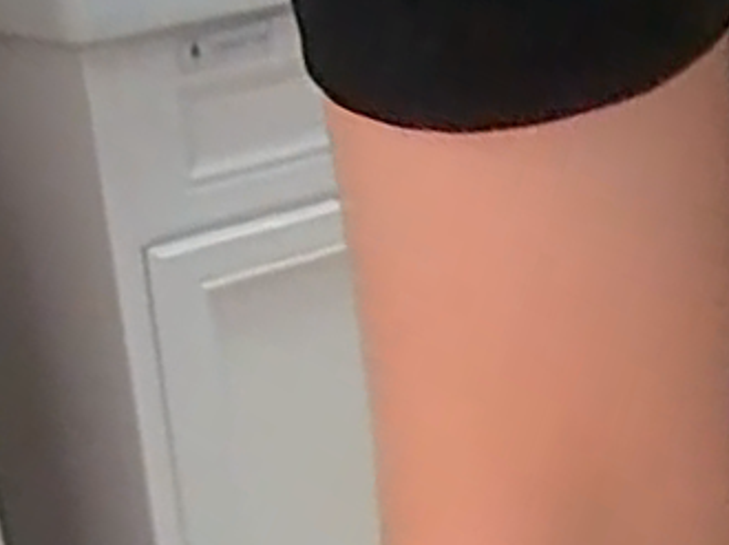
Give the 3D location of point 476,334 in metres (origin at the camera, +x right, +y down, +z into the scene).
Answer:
(0.023, 0.013, 0.302)

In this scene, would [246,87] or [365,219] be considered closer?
[365,219]

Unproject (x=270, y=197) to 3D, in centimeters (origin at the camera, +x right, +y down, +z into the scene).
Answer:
(-6.2, -4.9, 94.3)

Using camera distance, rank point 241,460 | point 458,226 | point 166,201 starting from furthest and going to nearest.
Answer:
point 241,460
point 166,201
point 458,226

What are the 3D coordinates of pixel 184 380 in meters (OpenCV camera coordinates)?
(-0.119, 0.071, 0.950)

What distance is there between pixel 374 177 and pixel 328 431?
2.511 ft

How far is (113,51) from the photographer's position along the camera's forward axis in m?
0.882

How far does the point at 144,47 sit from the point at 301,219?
0.515ft

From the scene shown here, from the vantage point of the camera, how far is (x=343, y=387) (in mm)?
1066

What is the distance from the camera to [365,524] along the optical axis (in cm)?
110.3

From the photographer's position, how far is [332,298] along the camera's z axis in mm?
1044

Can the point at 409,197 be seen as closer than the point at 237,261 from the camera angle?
Yes

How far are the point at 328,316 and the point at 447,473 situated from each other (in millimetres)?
727

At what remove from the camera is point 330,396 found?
1057mm

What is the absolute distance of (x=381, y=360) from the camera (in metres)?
0.327

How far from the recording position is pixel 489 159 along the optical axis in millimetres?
283

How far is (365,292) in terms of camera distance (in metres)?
0.329

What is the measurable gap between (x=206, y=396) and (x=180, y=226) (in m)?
0.124

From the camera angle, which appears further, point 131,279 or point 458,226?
point 131,279

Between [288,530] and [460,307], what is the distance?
0.774 meters

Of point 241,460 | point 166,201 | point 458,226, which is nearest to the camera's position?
point 458,226

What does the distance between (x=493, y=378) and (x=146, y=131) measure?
0.619 meters

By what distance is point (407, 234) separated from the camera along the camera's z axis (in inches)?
12.05
